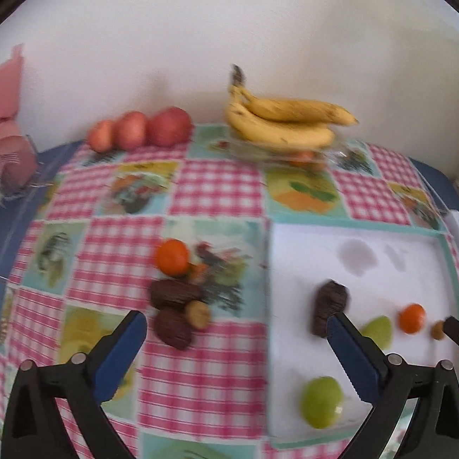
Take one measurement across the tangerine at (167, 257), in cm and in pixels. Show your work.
True size ~ 3.6 cm
Opposite edges: (155, 257), (189, 258)
Size in the image = sqrt((189 - 155)**2 + (258 - 257)**2) = 34 px
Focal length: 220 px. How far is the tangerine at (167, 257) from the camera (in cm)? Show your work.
Depth = focal length * true size / size in the image = 220 * 3.6 / 34 = 23.3 cm
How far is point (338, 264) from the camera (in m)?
0.234
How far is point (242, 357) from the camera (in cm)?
19.2
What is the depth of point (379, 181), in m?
0.326
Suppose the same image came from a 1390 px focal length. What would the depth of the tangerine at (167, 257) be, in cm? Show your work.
Depth = focal length * true size / size in the image = 1390 * 3.6 / 34 = 147.2 cm
